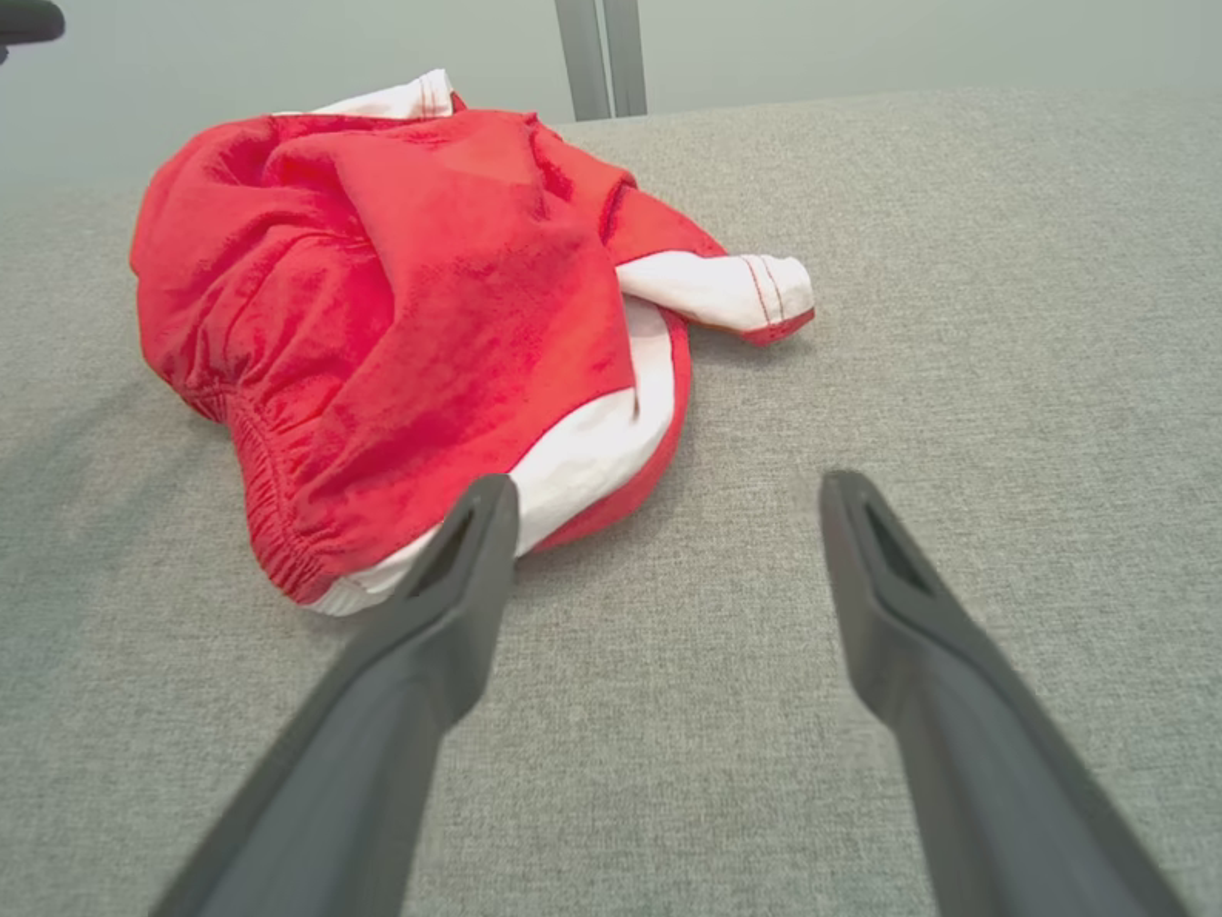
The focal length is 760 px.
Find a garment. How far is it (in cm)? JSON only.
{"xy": [426, 284], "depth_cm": 21.5}
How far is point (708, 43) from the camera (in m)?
0.731
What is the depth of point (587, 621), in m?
0.220
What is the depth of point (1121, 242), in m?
0.321
